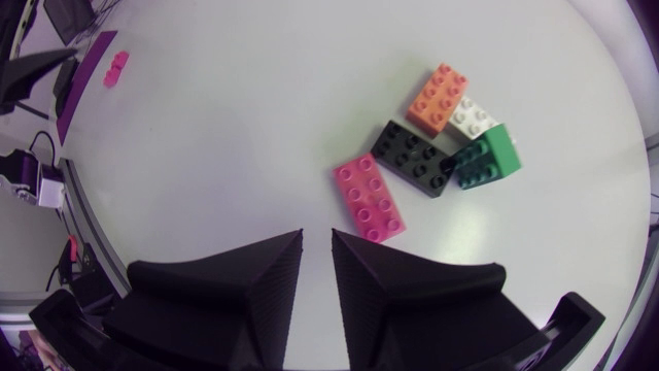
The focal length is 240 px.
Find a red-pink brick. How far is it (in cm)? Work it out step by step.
Location: (368, 198)
Opposite edges: (350, 161), (386, 239)
Span in the image = √((386 − 350)² + (239 − 161)²) = 86 px
Real span ≈ 6.2 cm
Depth = focal length × real span ÷ span in the image = 240 × 6.2 ÷ 86 = 17.3 cm
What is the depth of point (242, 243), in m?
0.194
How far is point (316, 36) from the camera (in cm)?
21.9
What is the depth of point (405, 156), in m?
0.164
